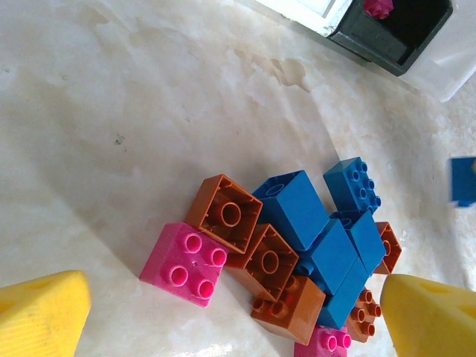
**Question:** Reading the scene right to left like a line of text, which comes first, the magenta brick at (184, 265) or the blue brick at (293, 207)?
**Answer:** the blue brick

**Question:** If a person looks straight into the lens, is the blue brick at (293, 207) on their left side relative to the magenta brick at (184, 265)?
**Answer:** yes

**Question:** Which of the magenta brick at (184, 265) or the orange lego at (224, 211) would a wiper moving upward from the image's bottom border reach sooner?
**Answer:** the magenta brick

